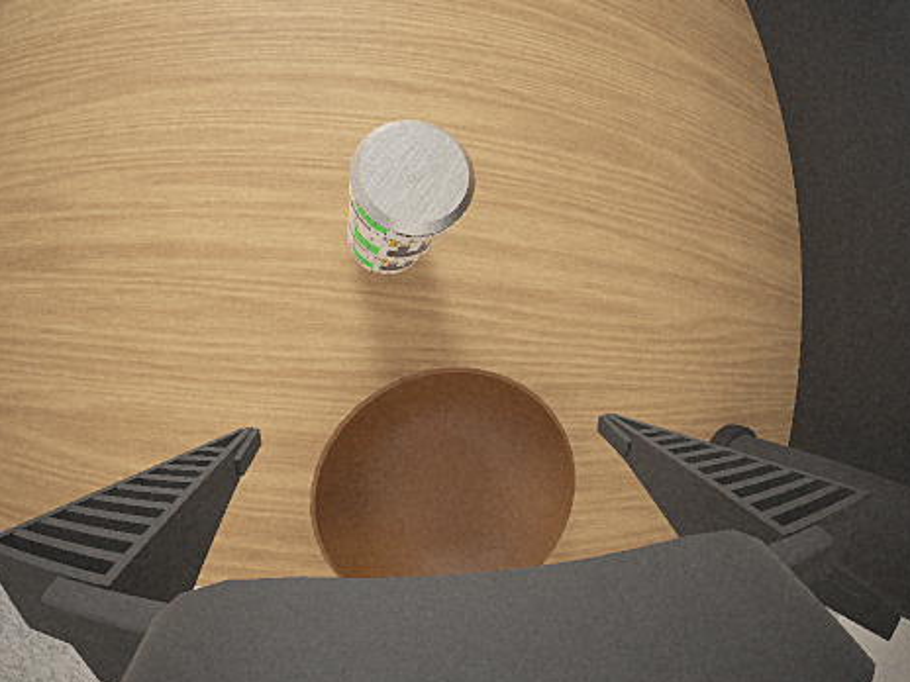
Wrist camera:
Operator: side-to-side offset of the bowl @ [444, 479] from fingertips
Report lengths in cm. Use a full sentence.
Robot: With respect to the gripper tips, the lateral displacement of the bowl @ [444, 479] is 2.6 centimetres to the right.
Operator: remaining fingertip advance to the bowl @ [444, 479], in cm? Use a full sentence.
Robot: The gripper's remaining advance to be level with the bowl @ [444, 479] is 16.4 centimetres.
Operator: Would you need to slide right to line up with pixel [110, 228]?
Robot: No.
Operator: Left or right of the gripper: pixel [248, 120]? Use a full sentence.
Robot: Measured against the claw, pixel [248, 120] lies left.
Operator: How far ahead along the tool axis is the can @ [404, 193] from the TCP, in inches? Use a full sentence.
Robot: Along where the gripper points, the separation between its tips and the can @ [404, 193] is 2.7 inches.
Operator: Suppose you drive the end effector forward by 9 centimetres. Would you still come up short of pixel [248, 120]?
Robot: Yes.
